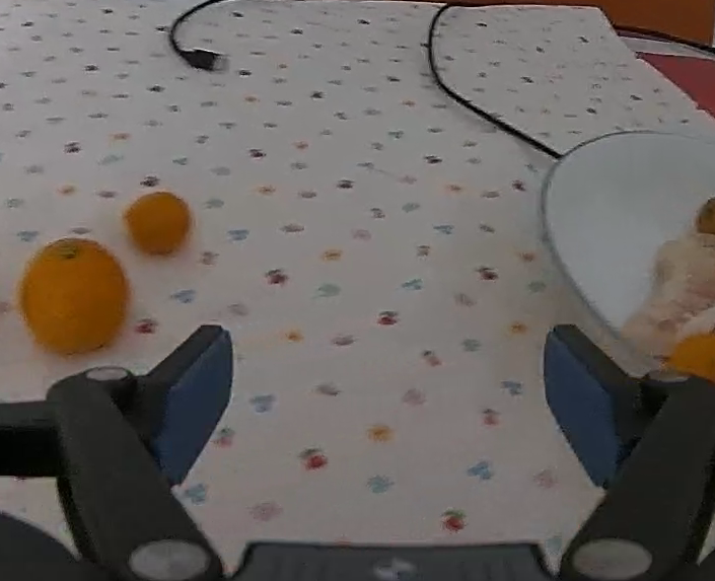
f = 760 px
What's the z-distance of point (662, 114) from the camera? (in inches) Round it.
I'd estimate 19 in.
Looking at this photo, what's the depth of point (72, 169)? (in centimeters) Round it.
Point (72, 169) sits about 33 cm away.
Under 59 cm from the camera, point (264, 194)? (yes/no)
yes
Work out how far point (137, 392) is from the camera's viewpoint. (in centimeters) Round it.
I'd estimate 10 cm.
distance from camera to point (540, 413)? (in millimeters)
About 260 mm.
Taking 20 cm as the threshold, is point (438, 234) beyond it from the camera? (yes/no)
yes
